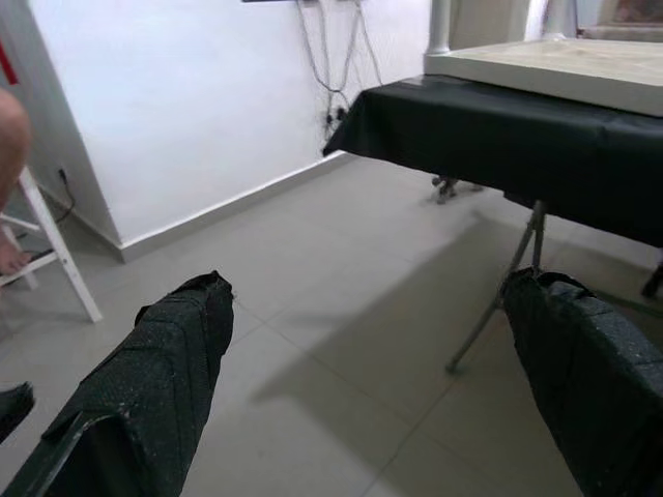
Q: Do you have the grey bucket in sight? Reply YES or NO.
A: NO
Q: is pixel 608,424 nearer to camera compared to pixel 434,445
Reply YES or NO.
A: YES
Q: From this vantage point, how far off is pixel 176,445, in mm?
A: 70
